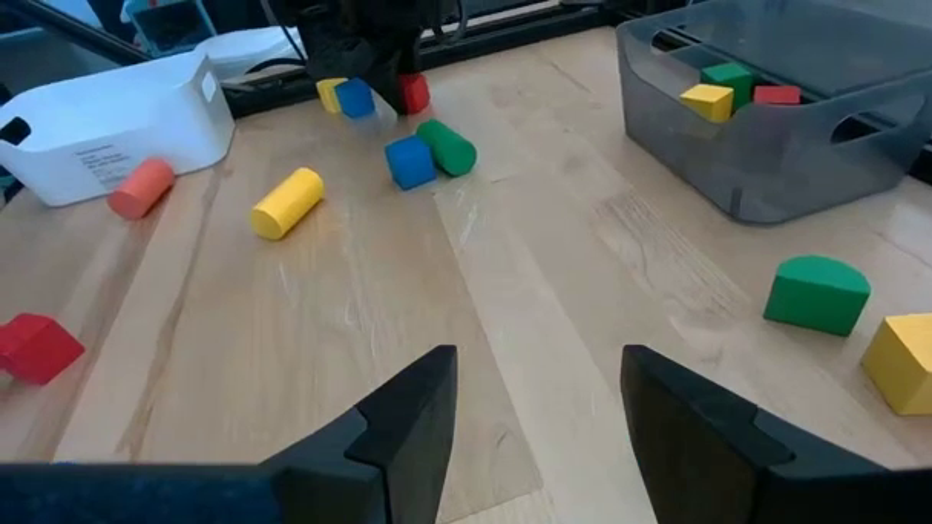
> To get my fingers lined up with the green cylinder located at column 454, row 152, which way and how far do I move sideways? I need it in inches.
1.6in left or so.
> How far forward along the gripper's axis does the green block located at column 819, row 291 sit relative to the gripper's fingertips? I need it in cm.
12.1cm from the fingertips.
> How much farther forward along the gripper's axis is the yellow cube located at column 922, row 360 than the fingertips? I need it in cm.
Looks like 7.4cm.
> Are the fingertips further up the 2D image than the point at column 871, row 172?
No.
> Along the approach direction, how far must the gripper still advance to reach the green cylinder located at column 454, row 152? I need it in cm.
The green cylinder located at column 454, row 152 is 31.6cm ahead.
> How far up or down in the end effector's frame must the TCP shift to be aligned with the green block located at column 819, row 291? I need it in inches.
Shift 1.3in down.
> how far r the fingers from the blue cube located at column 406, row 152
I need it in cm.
approx 32.2cm
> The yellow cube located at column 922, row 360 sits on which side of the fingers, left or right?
Should be right.
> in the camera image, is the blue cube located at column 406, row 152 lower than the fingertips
No.
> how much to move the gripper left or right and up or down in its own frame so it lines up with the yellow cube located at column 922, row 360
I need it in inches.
Shift 6.2in right and 1.7in down.
